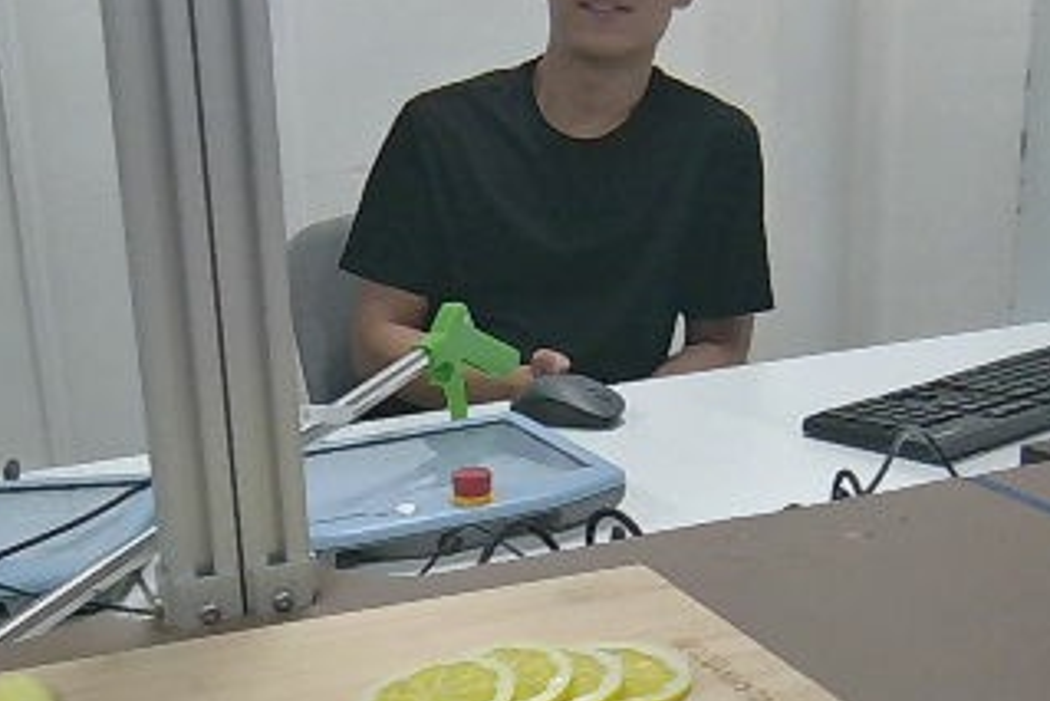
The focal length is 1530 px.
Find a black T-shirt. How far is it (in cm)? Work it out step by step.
Position in the image: (577, 248)
Opposite edges: (386, 144), (767, 271)
Size in pixels = √((767 - 386)² + (271 - 144)²) = 402 px
Actual size ≈ 48.0 cm
Distance from the camera = focal length × actual size / size in pixels = 1530 × 48.0 / 402 = 182.7 cm
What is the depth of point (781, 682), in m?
0.547
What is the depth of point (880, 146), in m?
2.559
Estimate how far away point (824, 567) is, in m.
0.702
